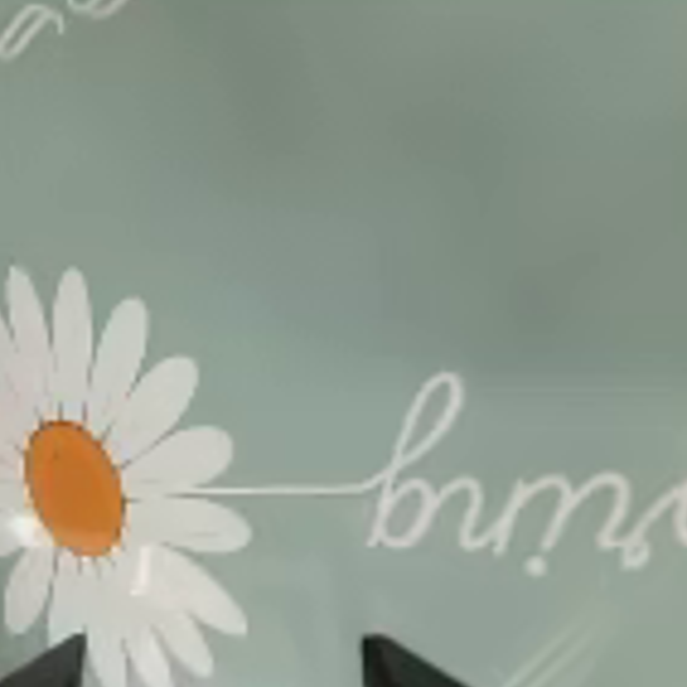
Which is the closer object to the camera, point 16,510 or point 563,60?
point 563,60

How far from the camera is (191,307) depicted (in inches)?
10.50

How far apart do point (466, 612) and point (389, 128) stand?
0.104 meters

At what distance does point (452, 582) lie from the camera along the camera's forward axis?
24.3cm

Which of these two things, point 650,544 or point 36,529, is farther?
point 36,529

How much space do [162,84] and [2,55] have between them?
0.055 meters

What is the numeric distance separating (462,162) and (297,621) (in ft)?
0.391

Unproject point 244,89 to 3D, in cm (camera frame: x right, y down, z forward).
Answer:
(-2.2, -5.5, 24.4)

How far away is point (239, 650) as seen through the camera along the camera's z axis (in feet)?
0.929

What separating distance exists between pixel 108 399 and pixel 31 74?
8.4 centimetres

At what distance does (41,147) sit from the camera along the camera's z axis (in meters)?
0.283

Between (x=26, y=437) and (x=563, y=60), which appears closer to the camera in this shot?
(x=563, y=60)

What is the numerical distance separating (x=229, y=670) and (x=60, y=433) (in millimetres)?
81

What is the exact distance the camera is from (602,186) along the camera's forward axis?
20.7 cm

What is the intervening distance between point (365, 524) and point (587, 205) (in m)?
0.087

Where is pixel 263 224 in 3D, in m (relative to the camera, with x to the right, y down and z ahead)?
(-0.018, -0.026, 0.249)

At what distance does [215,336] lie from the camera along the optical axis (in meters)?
0.264

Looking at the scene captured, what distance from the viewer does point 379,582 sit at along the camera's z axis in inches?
9.97

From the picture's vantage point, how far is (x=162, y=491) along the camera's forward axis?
0.286 meters

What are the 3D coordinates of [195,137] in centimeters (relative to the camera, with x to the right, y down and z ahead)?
(-3.4, -4.7, 25.5)

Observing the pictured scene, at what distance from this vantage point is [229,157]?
250 mm
